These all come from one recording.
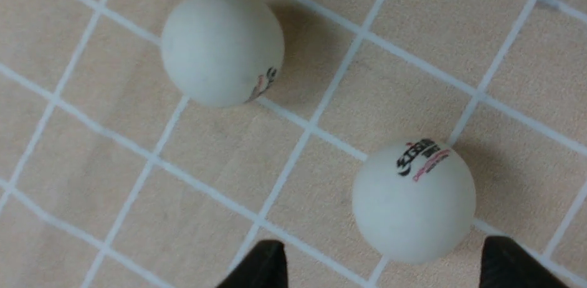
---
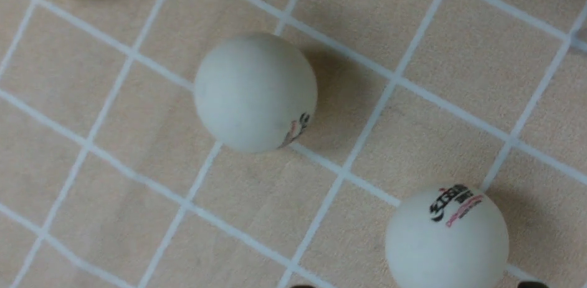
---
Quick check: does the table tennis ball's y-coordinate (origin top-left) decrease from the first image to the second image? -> no
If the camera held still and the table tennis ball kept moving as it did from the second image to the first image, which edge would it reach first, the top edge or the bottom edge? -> the top edge
